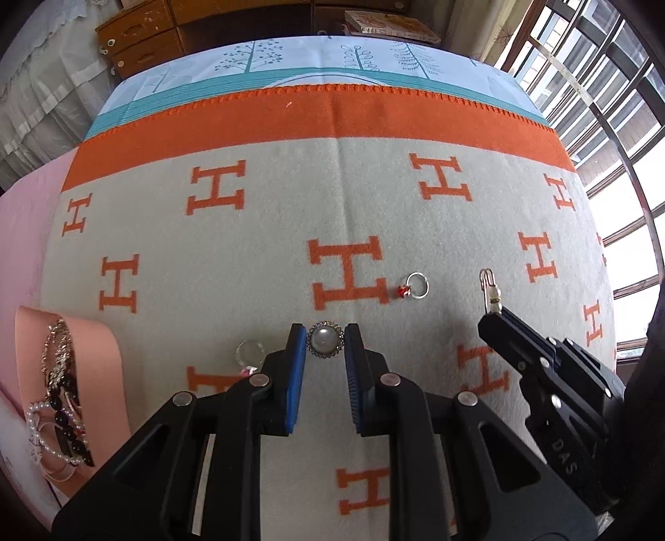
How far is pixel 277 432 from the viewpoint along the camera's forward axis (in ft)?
0.215

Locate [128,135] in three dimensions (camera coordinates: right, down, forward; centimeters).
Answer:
(-22.4, -14.3, 19.4)

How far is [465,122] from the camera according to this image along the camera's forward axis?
0.213 m

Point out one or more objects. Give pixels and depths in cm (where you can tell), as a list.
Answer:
- pin [493, 298]: 13.3 cm
- clear ring [250, 352]
- cream blanket [249, 271]: 16.0 cm
- red stone [417, 285]: 16.2 cm
- round pearl brooch [325, 338]: 12.0 cm

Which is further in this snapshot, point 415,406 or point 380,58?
point 380,58

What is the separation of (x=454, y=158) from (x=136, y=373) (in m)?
0.314

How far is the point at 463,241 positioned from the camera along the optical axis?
173 mm

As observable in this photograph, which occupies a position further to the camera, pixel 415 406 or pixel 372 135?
pixel 372 135

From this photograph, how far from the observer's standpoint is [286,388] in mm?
75

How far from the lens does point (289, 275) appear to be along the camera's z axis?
160 millimetres

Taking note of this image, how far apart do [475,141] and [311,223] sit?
191 mm

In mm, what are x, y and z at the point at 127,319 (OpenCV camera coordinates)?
(-149, 42, 144)

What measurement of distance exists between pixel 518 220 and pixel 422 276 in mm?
122

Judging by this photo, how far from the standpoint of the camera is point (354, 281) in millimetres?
161

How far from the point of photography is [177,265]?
15.8cm

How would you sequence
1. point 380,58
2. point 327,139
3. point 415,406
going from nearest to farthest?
point 415,406 < point 327,139 < point 380,58

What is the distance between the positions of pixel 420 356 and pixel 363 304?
51 mm

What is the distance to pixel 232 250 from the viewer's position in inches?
6.43
